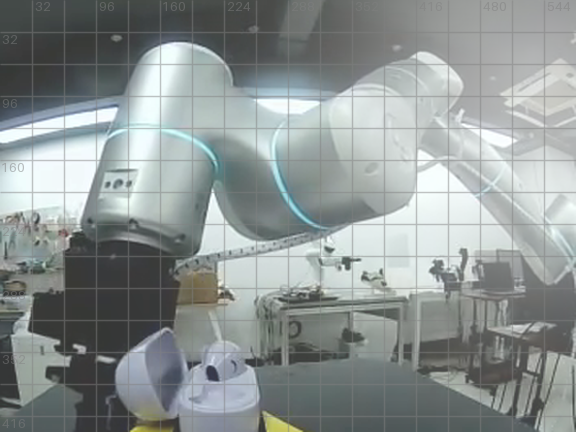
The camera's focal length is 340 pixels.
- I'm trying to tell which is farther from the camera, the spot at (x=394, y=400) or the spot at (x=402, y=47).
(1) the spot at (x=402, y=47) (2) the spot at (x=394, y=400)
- (1)
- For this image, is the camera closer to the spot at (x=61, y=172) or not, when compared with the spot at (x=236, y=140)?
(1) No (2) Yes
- (1)
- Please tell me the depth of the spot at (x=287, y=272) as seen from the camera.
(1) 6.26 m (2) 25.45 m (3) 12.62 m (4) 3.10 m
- (4)
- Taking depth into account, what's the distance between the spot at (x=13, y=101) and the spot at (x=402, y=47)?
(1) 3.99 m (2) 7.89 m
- (1)
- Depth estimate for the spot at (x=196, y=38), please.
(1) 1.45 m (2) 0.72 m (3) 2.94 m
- (3)
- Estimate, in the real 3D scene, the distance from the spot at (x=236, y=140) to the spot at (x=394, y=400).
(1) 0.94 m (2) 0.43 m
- (2)
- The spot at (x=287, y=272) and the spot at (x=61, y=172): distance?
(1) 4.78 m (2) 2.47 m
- (2)
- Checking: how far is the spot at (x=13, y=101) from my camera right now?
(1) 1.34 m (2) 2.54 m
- (2)
